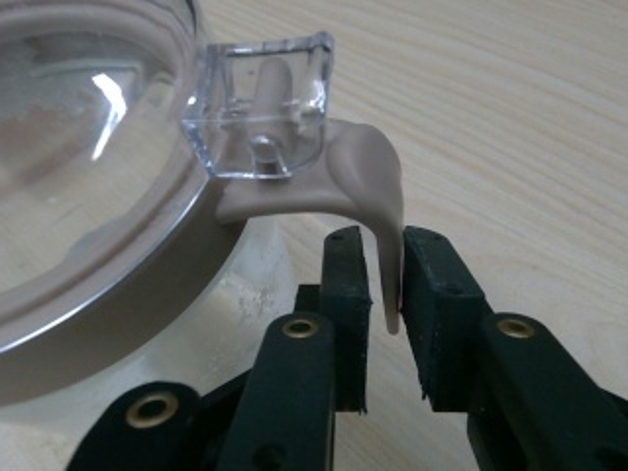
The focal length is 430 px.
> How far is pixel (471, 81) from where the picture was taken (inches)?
Approximately 7.8 in.
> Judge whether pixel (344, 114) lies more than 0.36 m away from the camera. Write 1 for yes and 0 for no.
0
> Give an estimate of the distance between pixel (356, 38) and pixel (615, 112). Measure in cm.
Approximately 13.0 cm.
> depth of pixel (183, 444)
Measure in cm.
Approximately 5.4 cm.
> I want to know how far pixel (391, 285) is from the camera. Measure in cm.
Approximately 9.4 cm.
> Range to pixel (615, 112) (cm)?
Approximately 18.1 cm.
